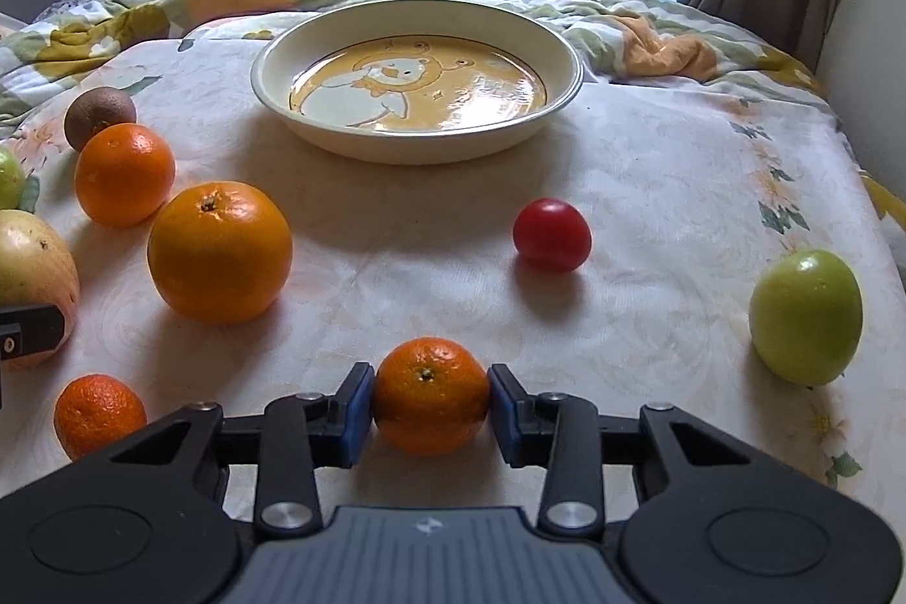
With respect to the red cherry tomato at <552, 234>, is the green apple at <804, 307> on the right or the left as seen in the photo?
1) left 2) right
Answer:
2
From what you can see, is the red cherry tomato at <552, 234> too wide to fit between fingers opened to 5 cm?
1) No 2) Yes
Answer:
1
